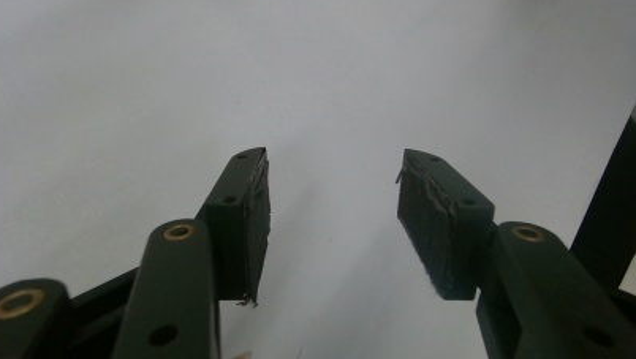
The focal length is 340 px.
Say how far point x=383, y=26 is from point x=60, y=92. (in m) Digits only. 0.17
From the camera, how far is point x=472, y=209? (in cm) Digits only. 8
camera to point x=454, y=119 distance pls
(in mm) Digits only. 195
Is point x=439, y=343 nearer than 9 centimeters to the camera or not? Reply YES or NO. NO.
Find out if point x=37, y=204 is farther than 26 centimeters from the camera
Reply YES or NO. NO.
